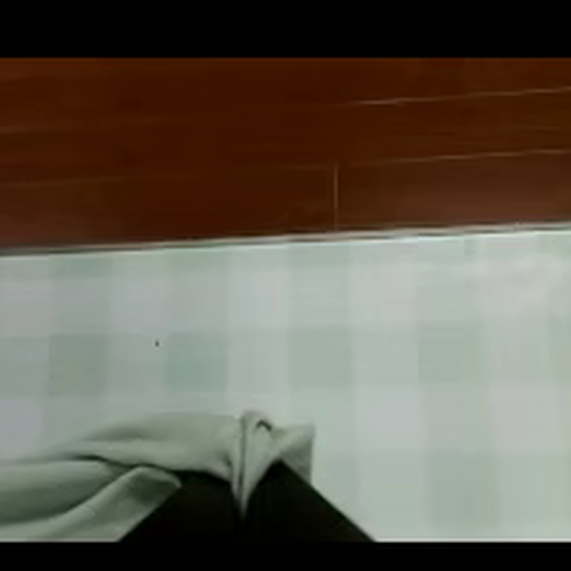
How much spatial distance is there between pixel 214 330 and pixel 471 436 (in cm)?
17.0

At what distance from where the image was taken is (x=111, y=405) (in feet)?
1.34

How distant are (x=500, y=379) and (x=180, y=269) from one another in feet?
0.70

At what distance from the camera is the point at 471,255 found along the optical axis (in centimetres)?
44.2

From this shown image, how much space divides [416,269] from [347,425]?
11.2 centimetres

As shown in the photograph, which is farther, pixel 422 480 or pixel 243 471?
pixel 422 480

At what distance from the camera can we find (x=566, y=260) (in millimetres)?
439

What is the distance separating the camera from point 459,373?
410mm

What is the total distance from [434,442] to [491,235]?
0.14 m

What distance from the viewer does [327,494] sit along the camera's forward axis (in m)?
0.39

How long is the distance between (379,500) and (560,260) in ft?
0.63

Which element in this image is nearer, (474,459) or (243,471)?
(243,471)

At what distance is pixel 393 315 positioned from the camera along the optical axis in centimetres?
42.4

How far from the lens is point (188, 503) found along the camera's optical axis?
14.5cm

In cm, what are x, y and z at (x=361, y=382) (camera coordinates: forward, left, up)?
(41.0, -4.7, -6.0)

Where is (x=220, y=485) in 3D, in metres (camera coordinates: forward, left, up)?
(0.157, 0.016, -0.049)

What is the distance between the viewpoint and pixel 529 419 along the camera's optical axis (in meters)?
0.40

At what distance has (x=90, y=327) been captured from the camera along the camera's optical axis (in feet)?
1.40

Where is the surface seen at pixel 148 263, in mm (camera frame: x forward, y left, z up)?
(443, 92, 15)
